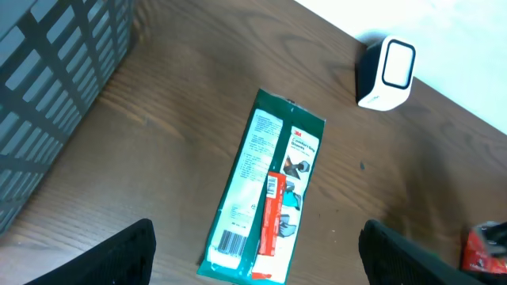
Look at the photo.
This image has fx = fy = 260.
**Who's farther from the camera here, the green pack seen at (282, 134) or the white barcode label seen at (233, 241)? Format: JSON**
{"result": "green pack"}

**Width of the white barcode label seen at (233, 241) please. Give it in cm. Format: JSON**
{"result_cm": 3.5}

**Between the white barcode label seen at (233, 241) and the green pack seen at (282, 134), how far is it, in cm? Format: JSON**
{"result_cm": 18.3}

